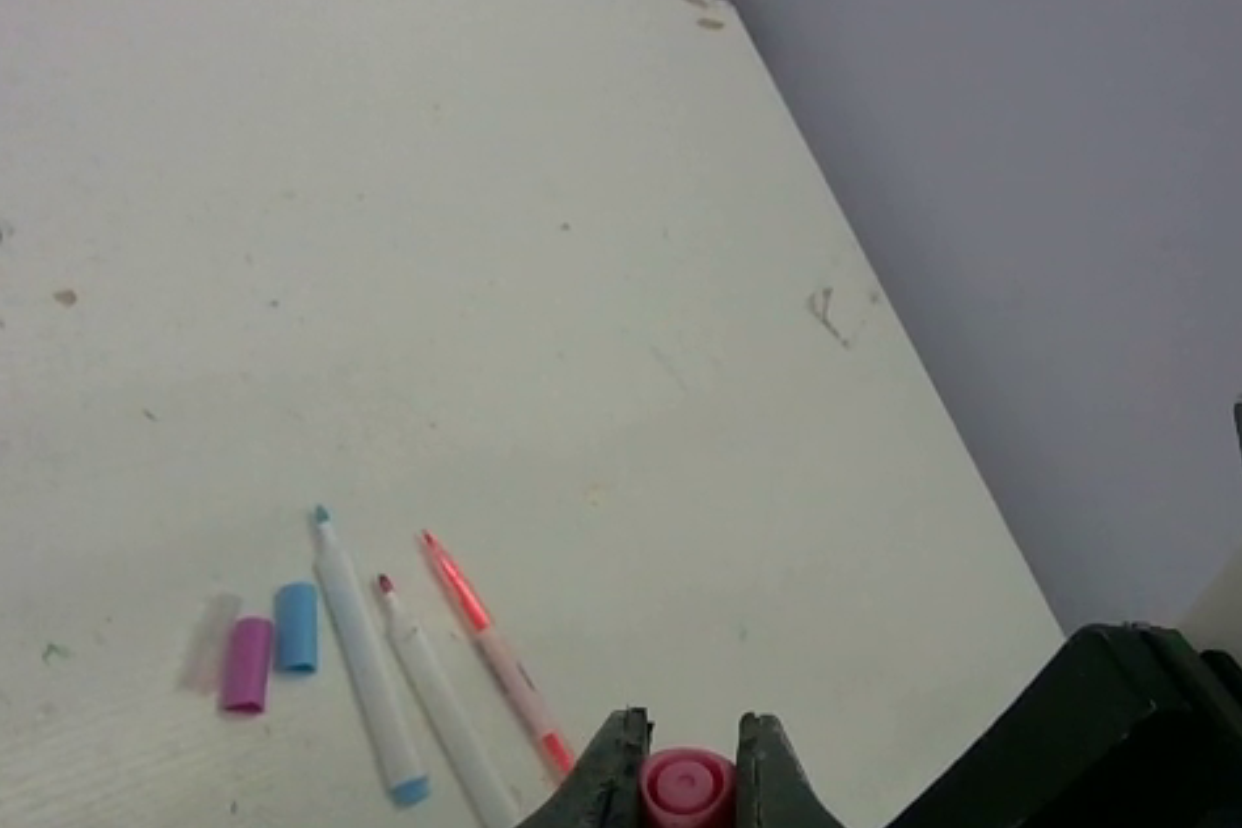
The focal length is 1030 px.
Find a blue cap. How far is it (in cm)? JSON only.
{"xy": [294, 601], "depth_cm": 35.1}
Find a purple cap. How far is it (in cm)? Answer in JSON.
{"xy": [255, 635], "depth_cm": 33.6}
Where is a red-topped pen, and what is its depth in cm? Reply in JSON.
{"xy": [504, 666], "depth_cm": 40.2}
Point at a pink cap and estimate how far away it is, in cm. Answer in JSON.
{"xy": [685, 779], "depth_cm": 11.9}
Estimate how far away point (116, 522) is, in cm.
32.6
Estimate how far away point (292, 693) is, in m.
0.345
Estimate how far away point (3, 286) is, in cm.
33.0
